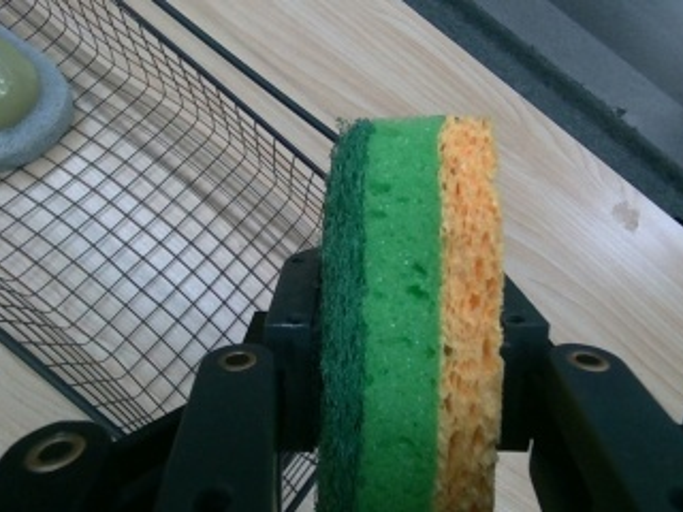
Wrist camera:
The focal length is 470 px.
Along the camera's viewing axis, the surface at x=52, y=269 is 10.2 in out.
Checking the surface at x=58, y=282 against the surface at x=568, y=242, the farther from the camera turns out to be the surface at x=568, y=242.
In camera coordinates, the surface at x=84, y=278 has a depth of 10.3 in.
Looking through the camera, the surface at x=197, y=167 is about 11.6 in away.
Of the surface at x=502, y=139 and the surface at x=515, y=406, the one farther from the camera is the surface at x=502, y=139.
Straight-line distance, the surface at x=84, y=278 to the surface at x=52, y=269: 0.7 in.
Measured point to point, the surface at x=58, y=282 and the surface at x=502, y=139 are 12.6 in apart.
